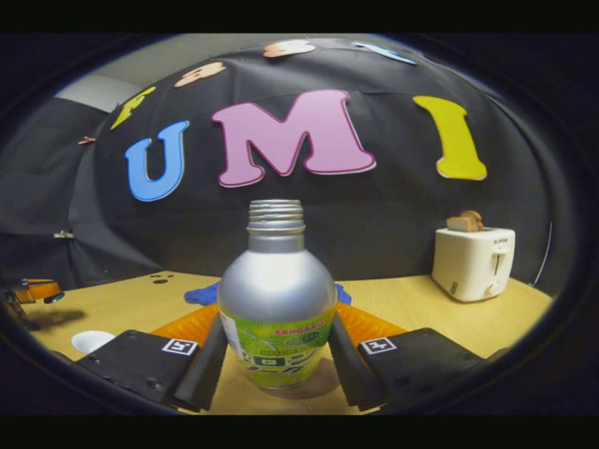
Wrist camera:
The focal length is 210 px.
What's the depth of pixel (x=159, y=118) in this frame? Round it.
0.43 metres or so.
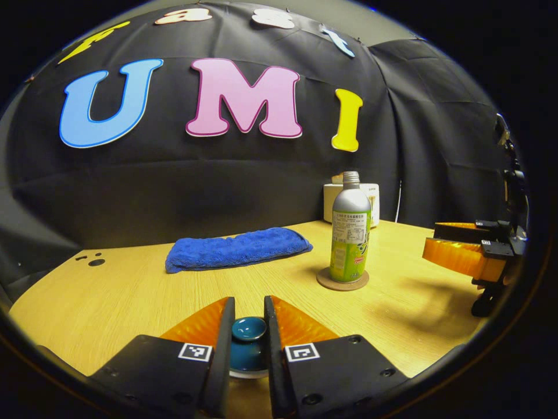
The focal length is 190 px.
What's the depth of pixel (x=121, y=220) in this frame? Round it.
0.40 metres or so.
